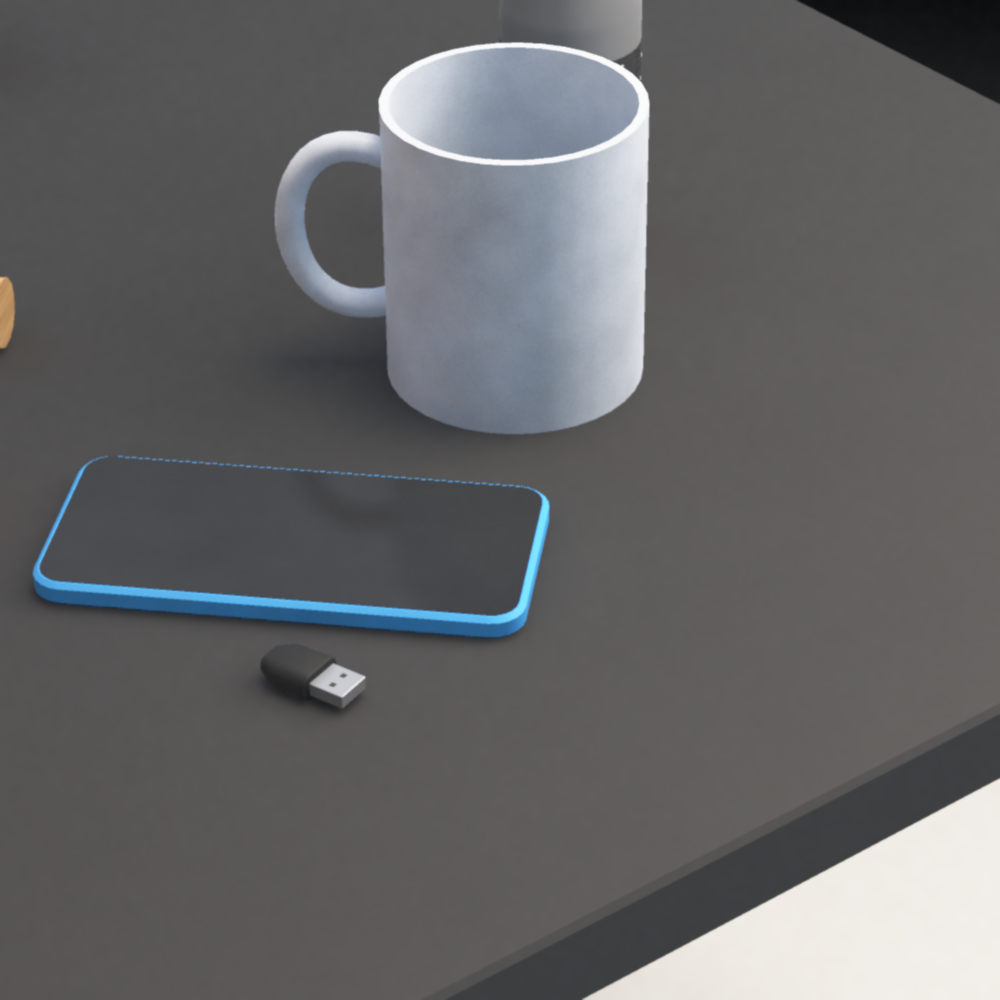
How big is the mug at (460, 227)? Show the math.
Physical size ~ 12.9 cm
Opposite edges: (456, 426), (464, 48)
Size in the image = sqrt((464 - 456)**2 + (426 - 48)**2) = 378 px
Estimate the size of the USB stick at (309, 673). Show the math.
Physical size ~ 3.1 cm
Opposite edges: (264, 655), (357, 694)
Size in the image = sqrt((357 - 264)**2 + (694 - 655)**2) = 101 px
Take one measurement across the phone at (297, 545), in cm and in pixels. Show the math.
Physical size ~ 15.4 cm
Opposite edges: (53, 527), (538, 564)
Size in the image = sqrt((538 - 53)**2 + (564 - 527)**2) = 486 px
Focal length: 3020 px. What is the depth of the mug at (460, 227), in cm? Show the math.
Depth = focal length * physical size / size in the image = 3020 * 12.9 / 378 = 103.1 cm
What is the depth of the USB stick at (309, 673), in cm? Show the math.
Depth = focal length * physical size / size in the image = 3020 * 3.1 / 101 = 92.7 cm
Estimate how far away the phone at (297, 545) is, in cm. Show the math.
Depth = focal length * physical size / size in the image = 3020 * 15.4 / 486 = 95.7 cm
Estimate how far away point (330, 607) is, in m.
0.921
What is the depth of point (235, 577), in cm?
93.2
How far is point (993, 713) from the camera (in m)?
0.889
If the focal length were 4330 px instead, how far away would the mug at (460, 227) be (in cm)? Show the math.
Depth = focal length * physical size / size in the image = 4330 * 12.9 / 378 = 147.8 cm
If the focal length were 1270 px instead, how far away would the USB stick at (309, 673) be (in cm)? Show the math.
Depth = focal length * physical size / size in the image = 1270 * 3.1 / 101 = 39.0 cm
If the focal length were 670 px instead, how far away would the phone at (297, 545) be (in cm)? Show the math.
Depth = focal length * physical size / size in the image = 670 * 15.4 / 486 = 21.2 cm
